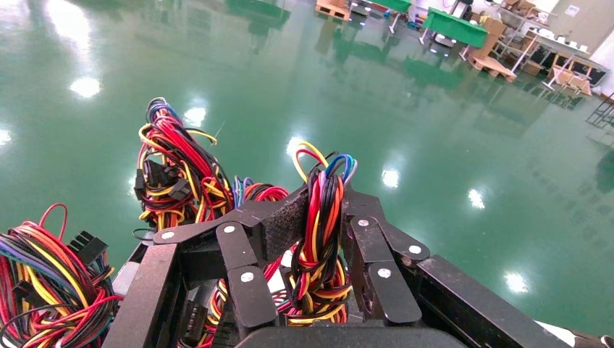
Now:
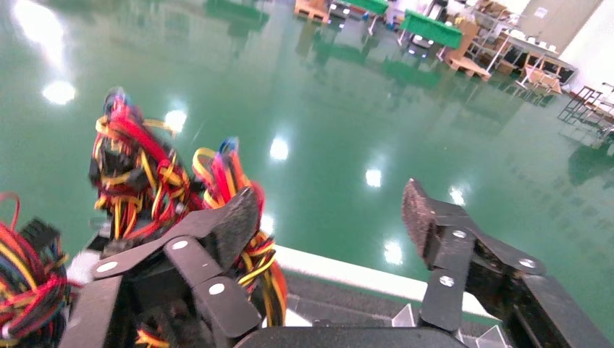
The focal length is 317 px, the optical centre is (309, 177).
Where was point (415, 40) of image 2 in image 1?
[438, 39]
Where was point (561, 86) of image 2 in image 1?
[591, 88]
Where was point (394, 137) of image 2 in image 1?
[414, 138]
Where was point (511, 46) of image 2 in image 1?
[539, 45]
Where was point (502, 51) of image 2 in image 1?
[528, 51]
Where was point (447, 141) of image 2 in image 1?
[468, 143]
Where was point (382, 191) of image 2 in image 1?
[400, 193]
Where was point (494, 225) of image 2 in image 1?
[516, 232]
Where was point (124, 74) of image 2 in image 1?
[147, 70]
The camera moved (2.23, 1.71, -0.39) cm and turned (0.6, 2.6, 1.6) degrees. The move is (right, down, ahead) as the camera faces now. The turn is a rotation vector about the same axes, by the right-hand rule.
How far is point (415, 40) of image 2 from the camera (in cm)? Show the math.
Match in image 1: (438, 39)
Lens distortion: small
Corrected for the turn = (438, 39) rotated by (-0.6, -2.6, -1.6) degrees = (417, 42)
Shift in x = 417 - 415 = 2 px, too small to triangulate
Depth by eye ≈ 511.8 cm
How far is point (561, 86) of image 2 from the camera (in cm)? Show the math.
Match in image 1: (591, 88)
Lens distortion: small
Corrected for the turn = (591, 88) rotated by (-0.6, -2.6, -1.6) degrees = (563, 88)
Shift in x = 563 - 561 = 2 px, too small to triangulate
Depth by eye ≈ 566.5 cm
